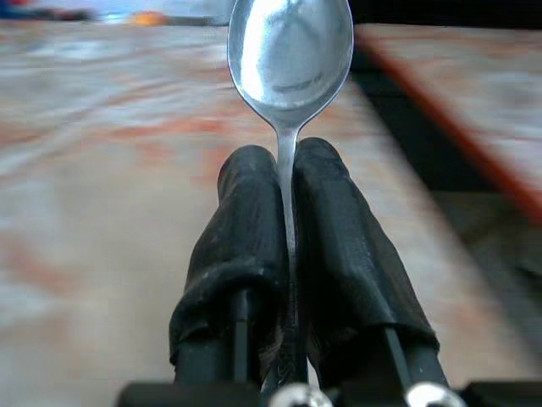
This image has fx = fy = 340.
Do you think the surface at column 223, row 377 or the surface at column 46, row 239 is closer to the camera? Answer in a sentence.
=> The surface at column 223, row 377 and the surface at column 46, row 239 differ in depth, and the closer of them is the surface at column 223, row 377.
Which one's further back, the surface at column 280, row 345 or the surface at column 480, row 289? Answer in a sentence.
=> Comparing the surface at column 280, row 345 with the surface at column 480, row 289, the object at greater depth is the surface at column 480, row 289.
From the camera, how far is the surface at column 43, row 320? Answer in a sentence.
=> The surface at column 43, row 320 sits 6.9 inches from the camera.
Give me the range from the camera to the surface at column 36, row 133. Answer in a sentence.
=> Measured from the camera, the surface at column 36, row 133 is 13.2 inches away.
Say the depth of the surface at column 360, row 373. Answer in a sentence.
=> Looking through the camera, the surface at column 360, row 373 is about 2.7 inches away.
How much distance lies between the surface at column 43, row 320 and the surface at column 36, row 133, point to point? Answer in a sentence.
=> The surface at column 36, row 133 lies at a distance from the surface at column 43, row 320 of about 9.1 inches.
